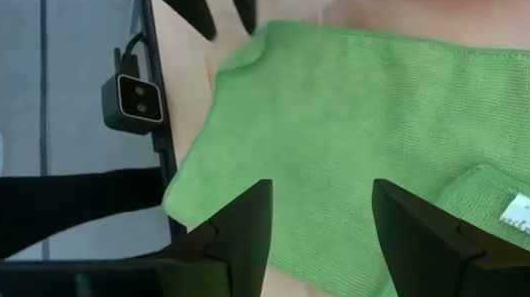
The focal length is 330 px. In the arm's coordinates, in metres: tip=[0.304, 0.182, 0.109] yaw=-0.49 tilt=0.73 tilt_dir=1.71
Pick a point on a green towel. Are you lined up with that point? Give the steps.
Green towel: pixel (360, 124)
Spot straight below the gripper: (399, 197)
Gap right in the image ~ -0.025 m
Gap up in the image ~ 0.053 m
Image right, in the arm's axes = (cos(yaw), sin(yaw)) = (cos(-0.49), sin(-0.49)) = (0.882, -0.471)
Image up, in the arm's axes = (-sin(yaw), cos(yaw)) = (0.471, 0.882)
Move = gap right * image right + gap up * image up = -0.025 * (0.882, -0.471) + 0.053 * (0.471, 0.882) = (0.003, 0.059) m
New position = tip + move = (0.304, 0.182) + (0.003, 0.059) = (0.307, 0.241) m
Distance to move = sqrt(0.003**2 + 0.059**2) = 0.059 m
Lined up (within 0.02 m)? 0.059 >= 0.02, so no
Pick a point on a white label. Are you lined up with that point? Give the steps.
White label: pixel (528, 216)
Spot straight below the gripper: (399, 197)
Gap right in the image ~ 0.069 m
Gap up in the image ~ -0.011 m
Image right, in the arm's axes = (cos(yaw), sin(yaw)) = (cos(-0.49), sin(-0.49)) = (0.882, -0.471)
Image up, in the arm's axes = (-sin(yaw), cos(yaw)) = (0.471, 0.882)
Move = gap right * image right + gap up * image up = 0.069 * (0.882, -0.471) + (-0.011) * (0.471, 0.882) = (0.056, -0.042) m
New position = tip + move = (0.304, 0.182) + (0.056, -0.042) = (0.360, 0.140) m
Distance to move = sqrt(0.056**2 + (-0.042)**2) = 0.070 m
Lined up (within 0.02 m)? 0.070 >= 0.02, so no
